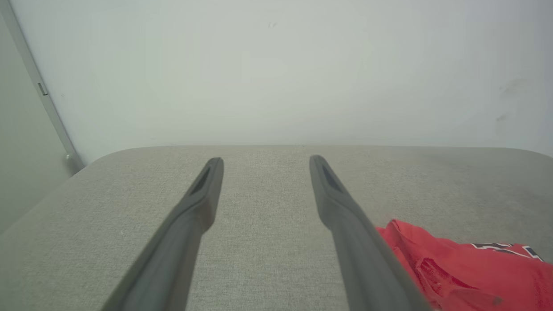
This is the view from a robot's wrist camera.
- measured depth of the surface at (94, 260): 9.8 inches
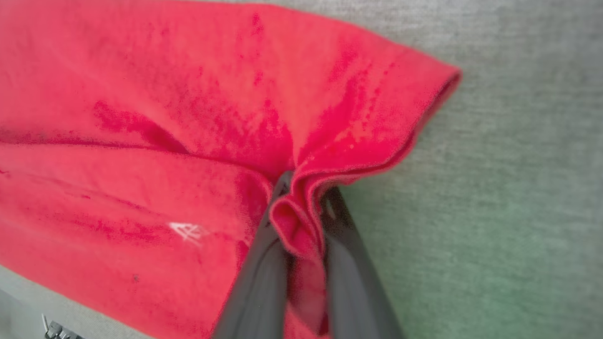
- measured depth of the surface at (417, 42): 3.2 inches
